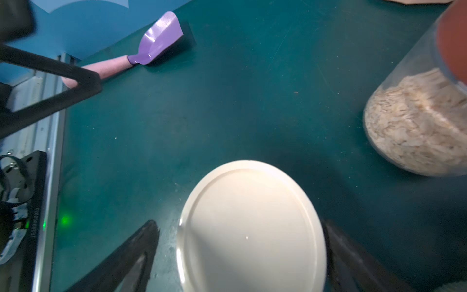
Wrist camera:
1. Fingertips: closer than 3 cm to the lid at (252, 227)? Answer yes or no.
Yes.
